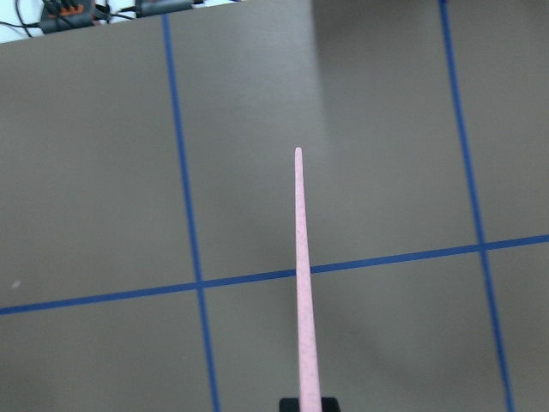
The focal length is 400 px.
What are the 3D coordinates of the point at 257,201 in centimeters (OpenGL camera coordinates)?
(-2.5, 0.5, -56.6)

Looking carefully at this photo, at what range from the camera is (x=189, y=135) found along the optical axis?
57.5cm

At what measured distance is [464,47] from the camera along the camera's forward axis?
55.6cm

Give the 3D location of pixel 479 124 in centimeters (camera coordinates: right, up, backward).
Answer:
(28.3, 11.1, -55.2)

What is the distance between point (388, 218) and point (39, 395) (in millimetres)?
567

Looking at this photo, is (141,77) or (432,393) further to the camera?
(141,77)

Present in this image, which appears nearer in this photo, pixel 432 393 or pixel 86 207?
pixel 432 393

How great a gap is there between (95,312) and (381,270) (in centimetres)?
41.4

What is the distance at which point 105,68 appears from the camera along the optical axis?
586 millimetres

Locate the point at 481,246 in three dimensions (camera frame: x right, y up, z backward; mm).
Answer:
(284, -58, -547)

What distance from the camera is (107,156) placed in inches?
22.90

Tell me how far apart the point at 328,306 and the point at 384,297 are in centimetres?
7.9

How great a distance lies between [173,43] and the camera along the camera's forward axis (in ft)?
1.91

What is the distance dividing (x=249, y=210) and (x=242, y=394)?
259mm

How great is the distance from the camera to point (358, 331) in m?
0.55

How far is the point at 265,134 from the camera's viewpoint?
0.57 m

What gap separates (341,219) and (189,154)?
0.24m

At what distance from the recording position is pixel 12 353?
58.2 cm

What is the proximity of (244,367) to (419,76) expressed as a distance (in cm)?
47.9

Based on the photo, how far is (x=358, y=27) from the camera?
0.57 meters
